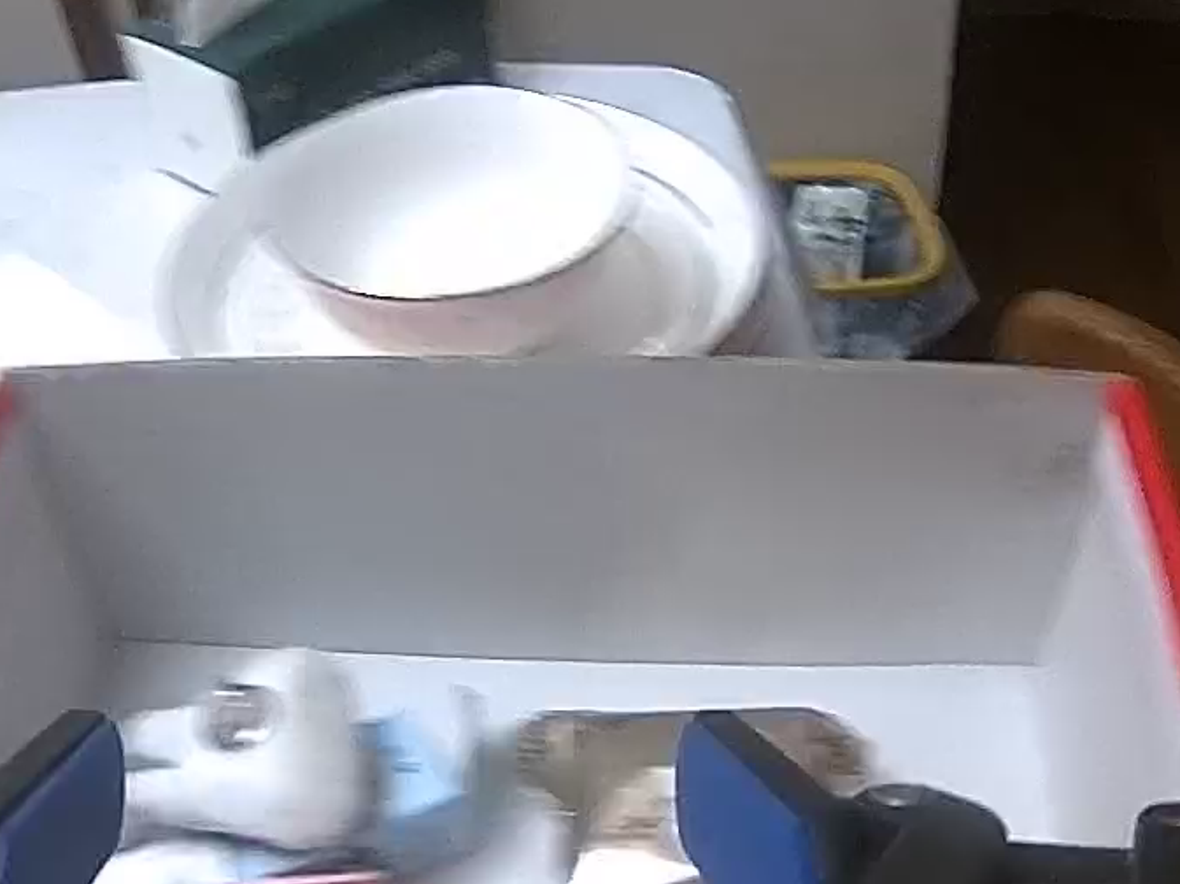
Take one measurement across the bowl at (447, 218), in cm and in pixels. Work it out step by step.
Real span ≈ 11.4 cm
Opposite edges: (254, 225), (629, 214)
Span in pixels = √((629 - 254)² + (225 - 214)²) = 375 px
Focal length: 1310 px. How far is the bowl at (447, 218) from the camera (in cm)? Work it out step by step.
Depth = focal length × real span / span in pixels = 1310 × 11.4 / 375 = 39.8 cm
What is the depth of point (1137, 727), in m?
0.242
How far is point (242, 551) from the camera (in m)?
0.354
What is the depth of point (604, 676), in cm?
36.0
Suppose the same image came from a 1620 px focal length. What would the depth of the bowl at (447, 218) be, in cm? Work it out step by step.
Depth = focal length × real span / span in pixels = 1620 × 11.4 / 375 = 49.2 cm
